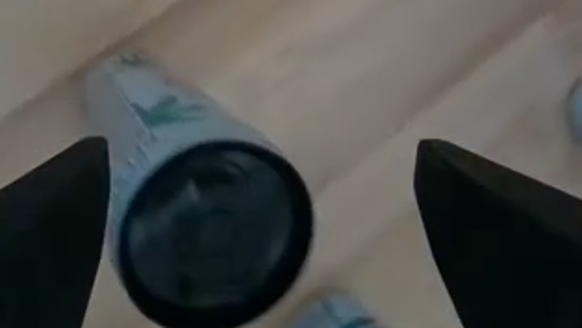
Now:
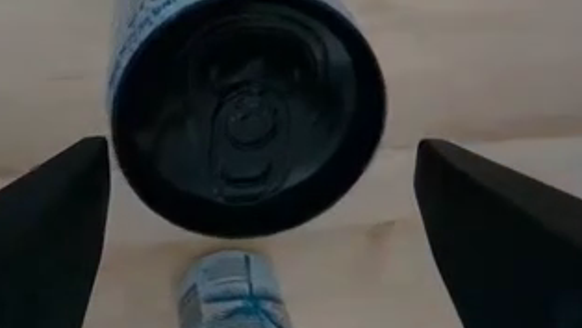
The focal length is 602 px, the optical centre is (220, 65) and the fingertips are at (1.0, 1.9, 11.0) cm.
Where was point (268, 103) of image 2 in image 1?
[221, 216]
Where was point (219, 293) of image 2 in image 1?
out of view
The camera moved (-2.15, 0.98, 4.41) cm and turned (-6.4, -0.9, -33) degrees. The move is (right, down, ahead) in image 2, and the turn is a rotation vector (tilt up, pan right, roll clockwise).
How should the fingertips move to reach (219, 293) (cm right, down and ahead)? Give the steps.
Match in image 1: out of view, so can't triangulate
Estimated depth: about 29.3 cm
Right of the camera = (x - centre x) * depth / focal length = (219 - 220) * 29.3 / 602 = 0.0 cm
Down from the camera = (y - centre y) * depth / focal length = (293 - 65) * 29.3 / 602 = 11.1 cm
Offset = (right, down, depth) - fingertips = (0.0, 11.1, 29.3) - (1.0, 1.9, 11.0) = (-1.0, 9.2, 18.3) cm
Between the fingers? no
